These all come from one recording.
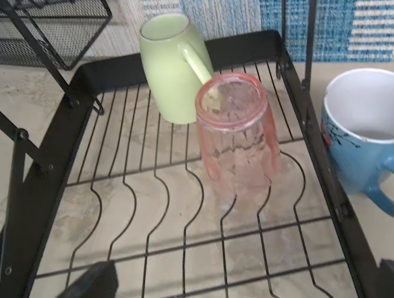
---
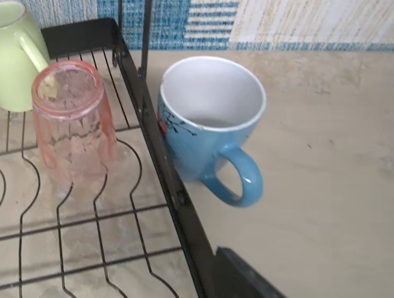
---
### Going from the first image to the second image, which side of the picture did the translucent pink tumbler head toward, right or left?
left

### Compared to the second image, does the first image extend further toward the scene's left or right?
left

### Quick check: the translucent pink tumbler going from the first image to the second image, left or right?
left

